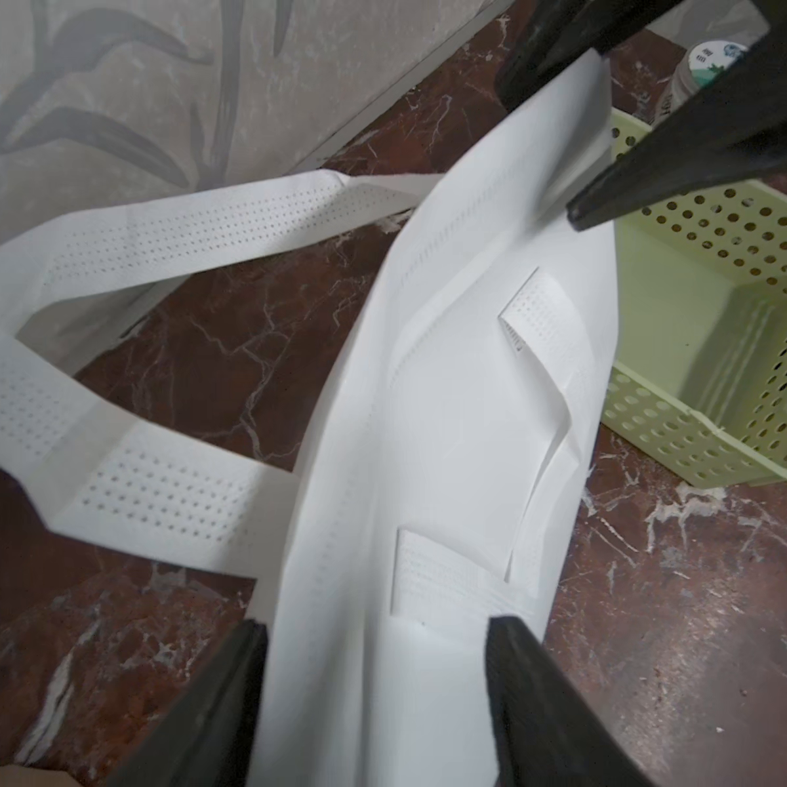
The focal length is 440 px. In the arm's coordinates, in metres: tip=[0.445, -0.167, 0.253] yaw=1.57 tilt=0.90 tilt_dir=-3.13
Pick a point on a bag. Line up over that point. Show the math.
Bag: at (411, 534)
Going straight down, the gripper lands at: (382, 616)
Offset right in the picture ≈ 0.010 m
Offset up in the picture ≈ 0.024 m
Picture right, in the arm's axes = (cos(yaw), sin(yaw)) = (cos(1.57), sin(1.57)) = (0.001, 1.000)
Picture up, in the arm's axes = (-sin(yaw), cos(yaw)) = (-1.000, 0.001)
Move = offset right * picture right + offset up * picture up = 0.010 * (0.001, 1.000) + 0.024 * (-1.000, 0.001) = (-0.024, 0.010) m
New position = tip + move = (0.445, -0.167) + (-0.024, 0.010) = (0.421, -0.157) m
Distance to move = sqrt((-0.024)^2 + 0.010^2) = 0.026 m
Lined up to begin with (within 0.02 m)? 0.026 >= 0.02, so no
